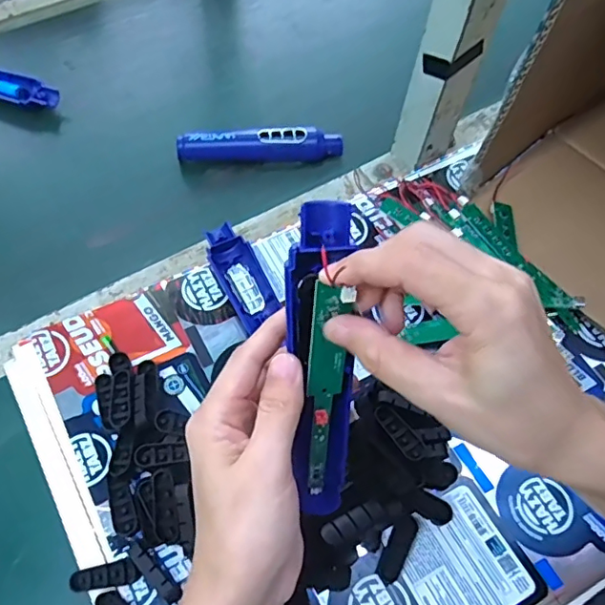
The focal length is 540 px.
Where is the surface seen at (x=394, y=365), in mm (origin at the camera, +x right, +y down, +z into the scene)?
(42, 29, 249)

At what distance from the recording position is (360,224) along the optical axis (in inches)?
20.70

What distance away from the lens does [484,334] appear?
226 millimetres

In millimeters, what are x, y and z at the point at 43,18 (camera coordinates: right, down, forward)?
(-320, -349, 678)

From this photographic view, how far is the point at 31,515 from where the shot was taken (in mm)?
394

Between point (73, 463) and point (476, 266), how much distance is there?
1.085 feet

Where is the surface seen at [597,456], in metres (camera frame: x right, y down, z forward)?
(0.131, 0.069, 0.243)

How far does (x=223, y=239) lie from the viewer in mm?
491

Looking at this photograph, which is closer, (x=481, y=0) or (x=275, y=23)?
(x=481, y=0)

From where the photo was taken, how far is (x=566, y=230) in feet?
1.98

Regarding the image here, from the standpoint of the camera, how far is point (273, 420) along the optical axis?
26.1 cm

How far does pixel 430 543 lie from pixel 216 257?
29.1 cm

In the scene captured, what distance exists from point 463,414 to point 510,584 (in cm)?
21.3

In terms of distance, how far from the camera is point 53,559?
0.38 meters

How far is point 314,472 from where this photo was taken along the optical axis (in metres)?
0.32

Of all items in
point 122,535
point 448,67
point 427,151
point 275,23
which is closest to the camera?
point 122,535

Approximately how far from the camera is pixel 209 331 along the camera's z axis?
1.533ft

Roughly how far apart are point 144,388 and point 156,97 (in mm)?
394

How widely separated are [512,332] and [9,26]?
0.71m

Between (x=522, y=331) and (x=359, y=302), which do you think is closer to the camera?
(x=522, y=331)

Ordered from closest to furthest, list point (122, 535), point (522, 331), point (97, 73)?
point (522, 331) → point (122, 535) → point (97, 73)

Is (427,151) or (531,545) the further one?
(427,151)

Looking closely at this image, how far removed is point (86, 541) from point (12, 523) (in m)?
0.06
